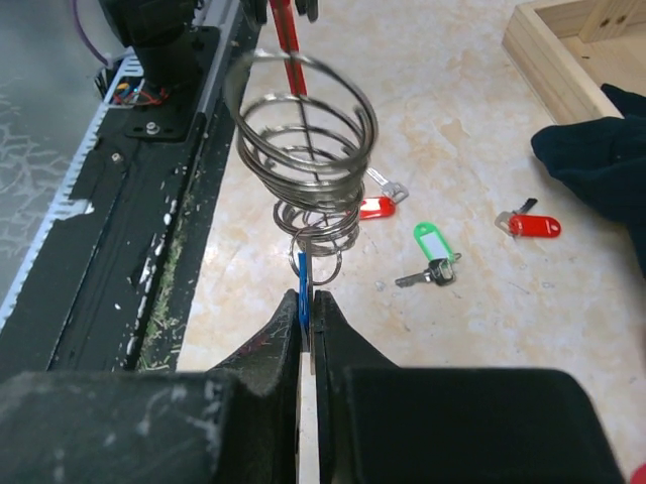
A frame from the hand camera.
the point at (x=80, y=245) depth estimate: 37 cm
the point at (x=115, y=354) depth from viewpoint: 33 cm
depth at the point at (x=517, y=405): 3 cm
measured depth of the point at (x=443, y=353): 32 cm
